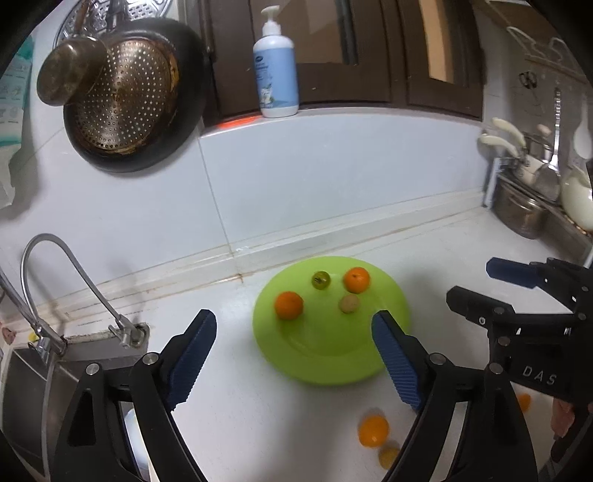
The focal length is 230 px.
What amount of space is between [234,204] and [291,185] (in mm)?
93

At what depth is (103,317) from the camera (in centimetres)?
33.9

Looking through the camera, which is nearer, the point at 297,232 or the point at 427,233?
the point at 297,232

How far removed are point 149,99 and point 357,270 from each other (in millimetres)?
359

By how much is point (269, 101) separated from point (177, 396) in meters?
0.34

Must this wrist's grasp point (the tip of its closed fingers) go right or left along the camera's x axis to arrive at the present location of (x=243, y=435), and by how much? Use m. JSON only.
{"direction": "left", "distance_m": 0.057}

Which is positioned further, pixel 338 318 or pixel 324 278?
pixel 324 278

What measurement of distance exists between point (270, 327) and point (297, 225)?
18.3cm

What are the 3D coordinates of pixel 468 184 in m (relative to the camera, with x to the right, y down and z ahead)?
(0.472, -0.183, 0.464)

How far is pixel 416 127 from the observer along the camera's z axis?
1.106 ft

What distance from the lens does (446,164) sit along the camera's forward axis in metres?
0.41

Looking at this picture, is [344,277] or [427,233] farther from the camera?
[427,233]

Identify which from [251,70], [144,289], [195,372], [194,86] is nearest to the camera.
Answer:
[195,372]

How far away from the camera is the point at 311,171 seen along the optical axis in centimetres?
34.2

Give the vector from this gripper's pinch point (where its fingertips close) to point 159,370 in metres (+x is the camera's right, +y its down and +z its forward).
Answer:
(-0.049, 0.009, -0.066)

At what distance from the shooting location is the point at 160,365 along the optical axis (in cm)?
6.7

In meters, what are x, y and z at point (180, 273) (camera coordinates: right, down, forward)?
(-0.199, 0.038, 0.364)

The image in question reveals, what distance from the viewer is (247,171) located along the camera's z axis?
1.028ft

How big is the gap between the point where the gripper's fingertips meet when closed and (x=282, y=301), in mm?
173

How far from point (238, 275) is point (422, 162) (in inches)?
16.86

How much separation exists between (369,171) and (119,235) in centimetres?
44.5

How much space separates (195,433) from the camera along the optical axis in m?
0.19

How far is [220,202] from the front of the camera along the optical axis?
0.33 metres

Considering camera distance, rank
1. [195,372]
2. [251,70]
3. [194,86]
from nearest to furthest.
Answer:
1. [195,372]
2. [194,86]
3. [251,70]

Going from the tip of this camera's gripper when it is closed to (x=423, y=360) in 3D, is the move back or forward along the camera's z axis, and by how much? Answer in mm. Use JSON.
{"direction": "back", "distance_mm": 61}

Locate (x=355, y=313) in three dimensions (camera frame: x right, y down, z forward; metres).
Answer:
(0.087, 0.088, 0.309)

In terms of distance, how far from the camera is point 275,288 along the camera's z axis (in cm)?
34.6
